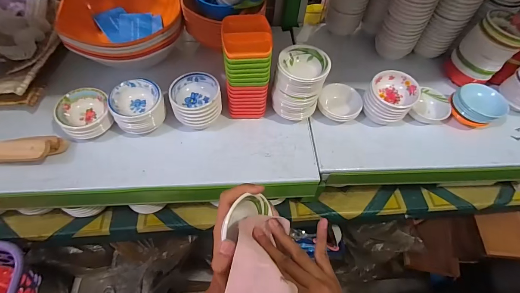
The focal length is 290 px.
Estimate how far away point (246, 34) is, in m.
0.446
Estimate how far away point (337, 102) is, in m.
0.564
